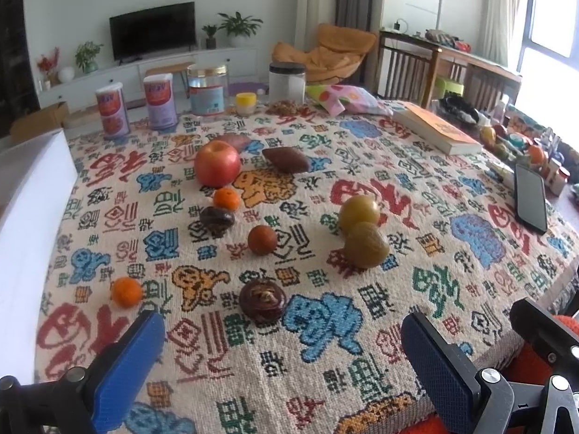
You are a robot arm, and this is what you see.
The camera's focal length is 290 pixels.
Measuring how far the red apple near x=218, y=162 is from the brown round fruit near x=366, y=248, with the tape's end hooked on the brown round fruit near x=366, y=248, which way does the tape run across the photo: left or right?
Left
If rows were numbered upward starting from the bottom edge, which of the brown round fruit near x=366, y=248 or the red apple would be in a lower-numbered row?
The brown round fruit
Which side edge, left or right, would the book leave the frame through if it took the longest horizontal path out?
Left
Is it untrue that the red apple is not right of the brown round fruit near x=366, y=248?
No
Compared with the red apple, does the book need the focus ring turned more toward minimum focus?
No
